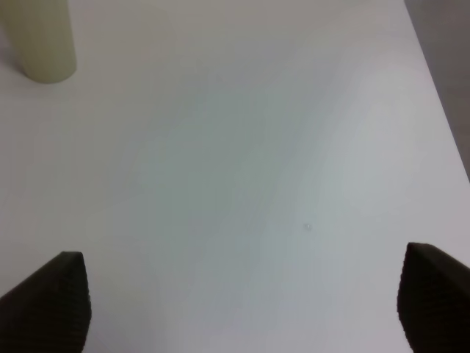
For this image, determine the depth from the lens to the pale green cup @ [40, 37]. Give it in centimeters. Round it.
41

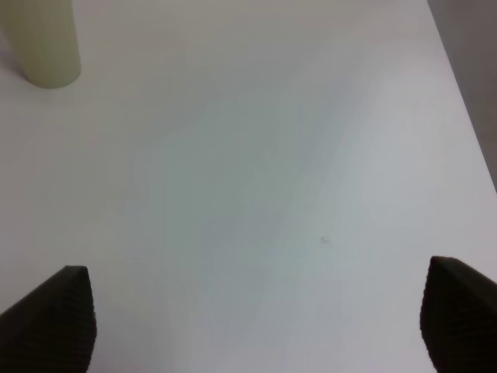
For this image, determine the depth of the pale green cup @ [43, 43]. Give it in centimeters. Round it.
42

